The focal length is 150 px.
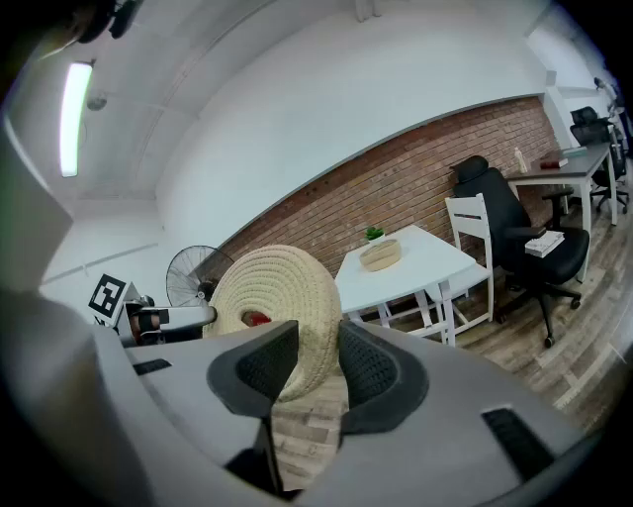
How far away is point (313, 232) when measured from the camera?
1.37 meters

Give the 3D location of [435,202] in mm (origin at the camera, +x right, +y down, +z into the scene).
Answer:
(944, -382, 991)

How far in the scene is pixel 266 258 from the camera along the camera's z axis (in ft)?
0.48

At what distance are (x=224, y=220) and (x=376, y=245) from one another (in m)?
1.53

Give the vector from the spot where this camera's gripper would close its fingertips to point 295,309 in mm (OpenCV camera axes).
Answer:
(-12, -2, 16)

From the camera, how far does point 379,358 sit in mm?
64

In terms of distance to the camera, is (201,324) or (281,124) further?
(281,124)

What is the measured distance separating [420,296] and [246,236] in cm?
168.0

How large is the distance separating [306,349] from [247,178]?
1.52 metres

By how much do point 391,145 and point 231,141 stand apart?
1486 mm

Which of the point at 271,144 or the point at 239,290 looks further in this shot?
the point at 271,144

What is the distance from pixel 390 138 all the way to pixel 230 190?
1.51 m

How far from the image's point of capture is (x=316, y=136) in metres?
1.00

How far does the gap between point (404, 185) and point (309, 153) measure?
2.592 feet

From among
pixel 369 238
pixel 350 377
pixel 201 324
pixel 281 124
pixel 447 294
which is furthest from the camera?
pixel 281 124

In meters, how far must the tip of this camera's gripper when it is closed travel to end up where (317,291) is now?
0.02

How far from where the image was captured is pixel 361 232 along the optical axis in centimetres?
123.8

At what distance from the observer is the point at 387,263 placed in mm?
674

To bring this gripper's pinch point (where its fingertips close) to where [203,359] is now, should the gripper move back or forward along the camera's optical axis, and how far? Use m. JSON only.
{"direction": "back", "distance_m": 0.060}

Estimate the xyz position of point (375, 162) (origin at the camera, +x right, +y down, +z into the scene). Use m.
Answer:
(0.459, -0.697, 1.057)

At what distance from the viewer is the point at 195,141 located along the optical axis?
1.31 meters

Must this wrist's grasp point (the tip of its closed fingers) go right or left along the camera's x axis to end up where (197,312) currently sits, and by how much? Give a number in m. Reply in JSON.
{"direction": "left", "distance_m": 0.158}

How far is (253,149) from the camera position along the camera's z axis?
1.16 metres

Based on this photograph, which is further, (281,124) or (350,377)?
(281,124)

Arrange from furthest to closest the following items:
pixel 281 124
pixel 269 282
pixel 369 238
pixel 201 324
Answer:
pixel 281 124 > pixel 369 238 > pixel 201 324 > pixel 269 282

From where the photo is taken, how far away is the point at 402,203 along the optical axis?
1080 mm

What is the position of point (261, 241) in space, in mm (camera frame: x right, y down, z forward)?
(-611, -98, 1568)
